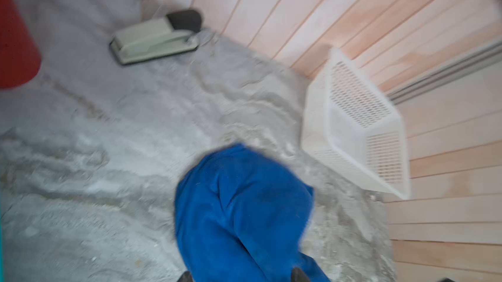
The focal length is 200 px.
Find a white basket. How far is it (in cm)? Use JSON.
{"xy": [354, 136], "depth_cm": 63.2}
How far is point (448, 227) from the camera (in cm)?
57.5
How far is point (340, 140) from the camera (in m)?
0.59
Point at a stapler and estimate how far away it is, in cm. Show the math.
Pixel: (156, 38)
Endpoints: (110, 47), (200, 27)
Apparent size = sqrt((200 - 110)^2 + (47 - 27)^2) = 92 px
Physical size ≈ 14.6 cm
Distance = focal length * physical size / apparent size = 200 * 14.6 / 92 = 31.7 cm
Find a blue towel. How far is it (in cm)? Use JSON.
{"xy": [244, 203], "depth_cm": 31.5}
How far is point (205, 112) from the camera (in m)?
0.37
